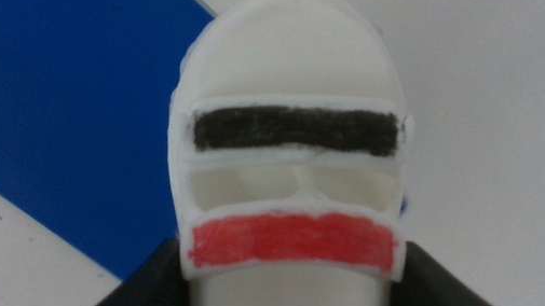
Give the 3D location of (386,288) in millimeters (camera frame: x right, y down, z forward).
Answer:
(26, 31, 113)

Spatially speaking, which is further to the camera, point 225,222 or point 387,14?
point 387,14

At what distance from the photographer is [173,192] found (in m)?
0.190

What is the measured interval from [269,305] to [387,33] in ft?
0.428

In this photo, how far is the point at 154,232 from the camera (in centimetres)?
19.2

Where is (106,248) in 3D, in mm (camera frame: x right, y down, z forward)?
(-65, 37, 191)

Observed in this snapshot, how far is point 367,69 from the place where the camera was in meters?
0.122

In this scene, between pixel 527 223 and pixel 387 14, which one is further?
pixel 527 223

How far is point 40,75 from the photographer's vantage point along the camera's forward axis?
0.572 feet

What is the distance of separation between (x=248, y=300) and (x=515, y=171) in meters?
0.165

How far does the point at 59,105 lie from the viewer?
0.582 feet

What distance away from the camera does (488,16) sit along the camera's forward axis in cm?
20.4

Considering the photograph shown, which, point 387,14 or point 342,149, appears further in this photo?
point 387,14

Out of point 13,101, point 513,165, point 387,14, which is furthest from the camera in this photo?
point 513,165

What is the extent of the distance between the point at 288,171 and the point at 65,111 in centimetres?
10.6

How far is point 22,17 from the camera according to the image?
169 mm

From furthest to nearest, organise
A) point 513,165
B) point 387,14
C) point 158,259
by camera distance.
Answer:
1. point 513,165
2. point 387,14
3. point 158,259

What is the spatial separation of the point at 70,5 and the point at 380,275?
13.8 cm

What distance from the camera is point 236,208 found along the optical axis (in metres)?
0.108

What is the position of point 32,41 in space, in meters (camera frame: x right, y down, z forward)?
(-0.085, -0.040, 0.171)

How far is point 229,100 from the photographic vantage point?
4.43 inches

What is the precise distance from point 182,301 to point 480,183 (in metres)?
0.164

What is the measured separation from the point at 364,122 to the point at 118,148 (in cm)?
10.6
